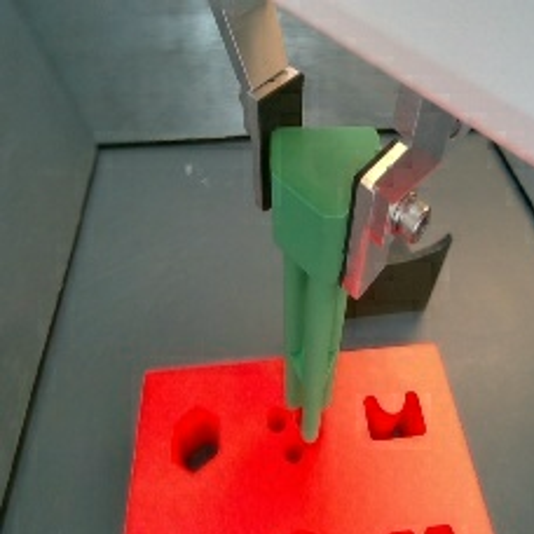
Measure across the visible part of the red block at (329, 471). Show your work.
Actual span: about 22.8 cm
Opposite edges: (134, 471), (474, 471)
Span in the image = 474 - 134 = 340 px
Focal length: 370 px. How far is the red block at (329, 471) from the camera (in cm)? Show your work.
Distance from the camera = focal length * actual span / span in the image = 370 * 22.8 / 340 = 24.8 cm
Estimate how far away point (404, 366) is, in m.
0.28
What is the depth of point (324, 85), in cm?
47.8
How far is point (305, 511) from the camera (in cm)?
23.2
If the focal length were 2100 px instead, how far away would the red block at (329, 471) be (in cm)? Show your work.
Distance from the camera = focal length * actual span / span in the image = 2100 * 22.8 / 340 = 140.8 cm
